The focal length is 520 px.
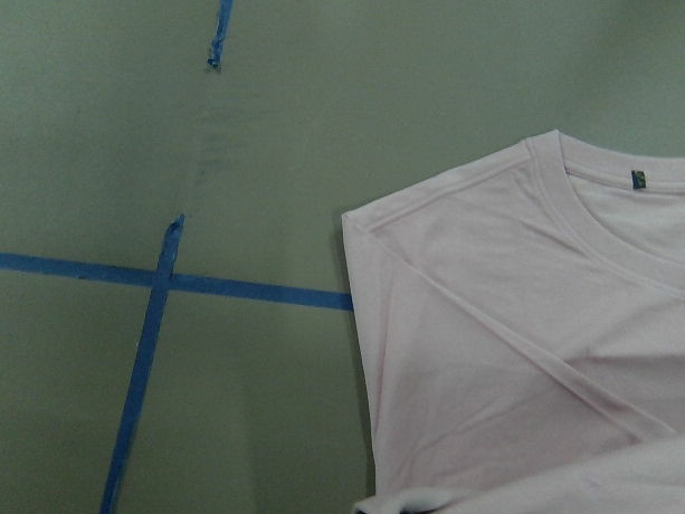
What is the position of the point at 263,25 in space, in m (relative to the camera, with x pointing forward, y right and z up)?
(0.365, -0.055, 0.162)

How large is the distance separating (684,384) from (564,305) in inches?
3.12

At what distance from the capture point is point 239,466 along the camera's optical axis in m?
0.28

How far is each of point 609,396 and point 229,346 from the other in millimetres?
216

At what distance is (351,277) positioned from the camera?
12.19 inches

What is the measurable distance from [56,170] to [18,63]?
0.294ft

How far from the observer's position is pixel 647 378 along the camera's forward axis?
0.962 feet

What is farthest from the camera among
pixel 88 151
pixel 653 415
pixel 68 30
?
pixel 68 30

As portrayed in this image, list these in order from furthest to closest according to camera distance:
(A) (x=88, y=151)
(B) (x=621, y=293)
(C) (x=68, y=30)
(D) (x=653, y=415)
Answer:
(C) (x=68, y=30)
(A) (x=88, y=151)
(B) (x=621, y=293)
(D) (x=653, y=415)

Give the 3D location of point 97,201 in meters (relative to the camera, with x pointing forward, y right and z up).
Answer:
(0.326, -0.152, 0.034)

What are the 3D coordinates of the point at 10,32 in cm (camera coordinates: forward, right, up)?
(36.3, -23.0, 15.6)

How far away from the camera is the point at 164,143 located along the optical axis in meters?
0.34

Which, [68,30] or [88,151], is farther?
[68,30]

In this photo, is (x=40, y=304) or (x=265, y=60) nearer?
(x=40, y=304)

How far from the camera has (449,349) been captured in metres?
0.30

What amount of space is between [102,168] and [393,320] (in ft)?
0.68

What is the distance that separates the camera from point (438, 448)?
11.13 inches

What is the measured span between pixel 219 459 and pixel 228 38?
0.27 metres

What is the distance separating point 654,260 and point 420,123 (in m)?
0.17

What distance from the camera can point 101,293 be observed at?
0.31 m

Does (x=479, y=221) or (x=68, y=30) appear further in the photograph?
(x=68, y=30)

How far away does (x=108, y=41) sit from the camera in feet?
1.18

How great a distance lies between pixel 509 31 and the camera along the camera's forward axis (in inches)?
14.37
